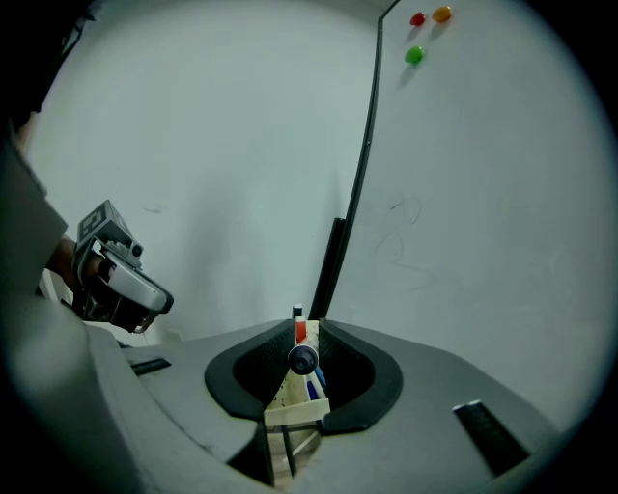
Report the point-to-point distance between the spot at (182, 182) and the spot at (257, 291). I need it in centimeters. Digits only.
54.0
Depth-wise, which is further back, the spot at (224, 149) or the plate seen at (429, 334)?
No plate in this image.
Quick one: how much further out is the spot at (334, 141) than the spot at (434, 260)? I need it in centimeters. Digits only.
46.6
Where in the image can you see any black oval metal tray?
Not in the image.
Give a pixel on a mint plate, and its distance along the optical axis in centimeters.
No mint plate in this image.
